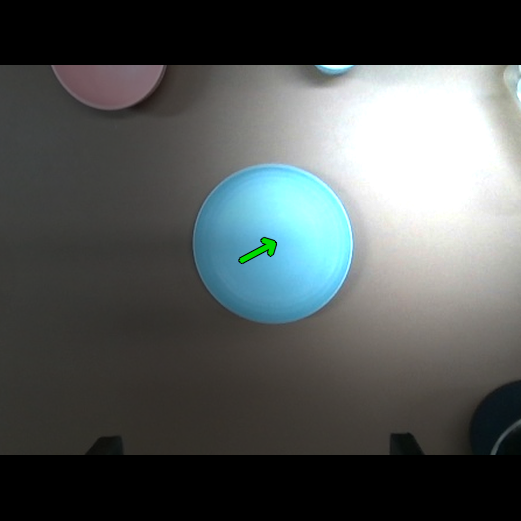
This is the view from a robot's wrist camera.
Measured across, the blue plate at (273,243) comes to 8.0 inches.
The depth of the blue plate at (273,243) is 22.9 inches.
